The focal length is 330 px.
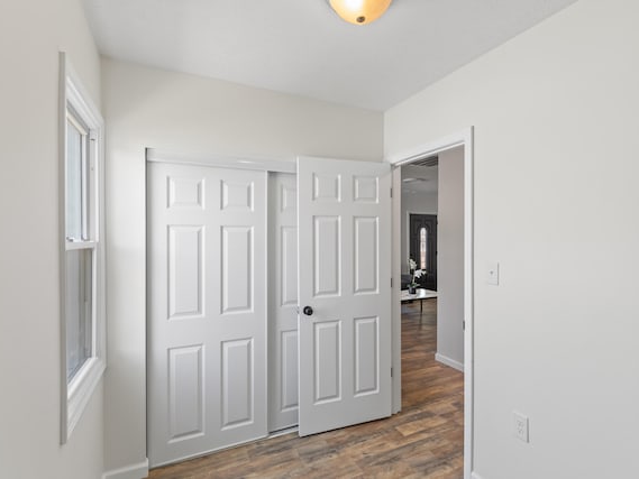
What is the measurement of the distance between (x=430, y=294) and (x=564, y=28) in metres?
5.40

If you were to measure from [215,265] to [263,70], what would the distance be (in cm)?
132

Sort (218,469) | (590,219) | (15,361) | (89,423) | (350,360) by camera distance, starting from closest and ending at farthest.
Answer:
(15,361), (590,219), (89,423), (218,469), (350,360)

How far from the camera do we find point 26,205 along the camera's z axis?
974 millimetres

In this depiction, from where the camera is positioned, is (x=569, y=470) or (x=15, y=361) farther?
(x=569, y=470)

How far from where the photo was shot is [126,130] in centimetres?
206

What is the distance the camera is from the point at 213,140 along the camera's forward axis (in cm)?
228

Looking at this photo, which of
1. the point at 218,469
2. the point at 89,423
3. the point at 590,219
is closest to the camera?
the point at 590,219

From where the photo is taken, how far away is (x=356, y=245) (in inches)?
103

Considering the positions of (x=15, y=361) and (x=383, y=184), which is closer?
(x=15, y=361)

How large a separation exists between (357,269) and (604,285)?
1539 millimetres

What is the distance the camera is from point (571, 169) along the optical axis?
1482 mm

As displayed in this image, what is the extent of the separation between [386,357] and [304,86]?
2187mm

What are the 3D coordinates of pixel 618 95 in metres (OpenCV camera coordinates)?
(1.21, -0.58, 1.32)

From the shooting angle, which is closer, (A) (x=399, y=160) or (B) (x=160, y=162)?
(B) (x=160, y=162)

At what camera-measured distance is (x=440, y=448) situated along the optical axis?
2339 mm

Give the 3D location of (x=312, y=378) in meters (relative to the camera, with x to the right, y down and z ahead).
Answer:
(-0.05, 1.04, 2.49)

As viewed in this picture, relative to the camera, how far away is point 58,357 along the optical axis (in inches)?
48.0

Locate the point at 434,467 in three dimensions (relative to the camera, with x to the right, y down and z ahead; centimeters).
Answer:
(74, 147, 214)

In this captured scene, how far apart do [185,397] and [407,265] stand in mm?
6760

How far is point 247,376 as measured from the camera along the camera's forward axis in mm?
2413

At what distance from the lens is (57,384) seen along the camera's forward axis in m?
1.20

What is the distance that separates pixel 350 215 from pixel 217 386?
156 centimetres
